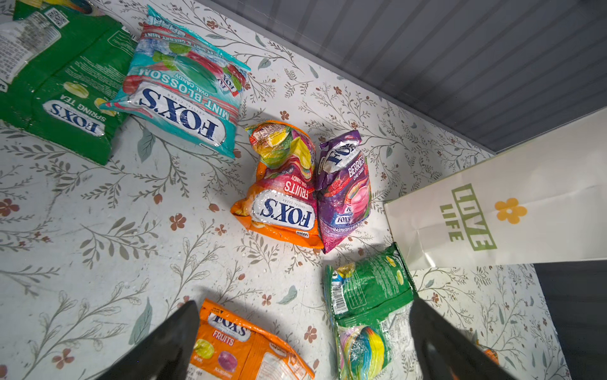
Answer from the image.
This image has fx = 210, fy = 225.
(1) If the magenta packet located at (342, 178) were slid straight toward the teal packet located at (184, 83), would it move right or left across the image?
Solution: Left.
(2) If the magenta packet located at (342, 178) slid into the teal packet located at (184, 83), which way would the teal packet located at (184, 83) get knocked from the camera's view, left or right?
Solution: Left.
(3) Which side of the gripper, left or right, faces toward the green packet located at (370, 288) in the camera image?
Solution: Right.
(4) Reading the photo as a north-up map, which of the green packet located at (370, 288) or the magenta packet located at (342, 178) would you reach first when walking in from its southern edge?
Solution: The green packet.
